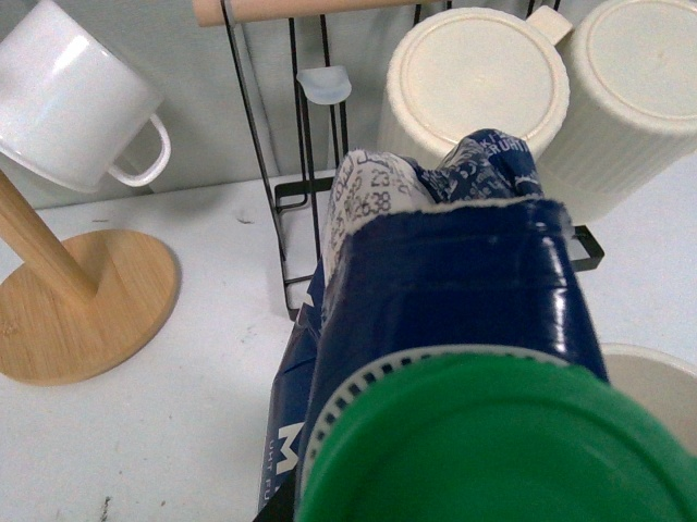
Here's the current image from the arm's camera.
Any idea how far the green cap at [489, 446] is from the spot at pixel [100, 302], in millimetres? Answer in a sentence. They're about 299 mm apart.
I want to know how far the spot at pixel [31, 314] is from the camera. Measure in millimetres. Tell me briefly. 283 mm, roughly.
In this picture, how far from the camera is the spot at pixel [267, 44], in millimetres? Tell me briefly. Depth: 277 mm.
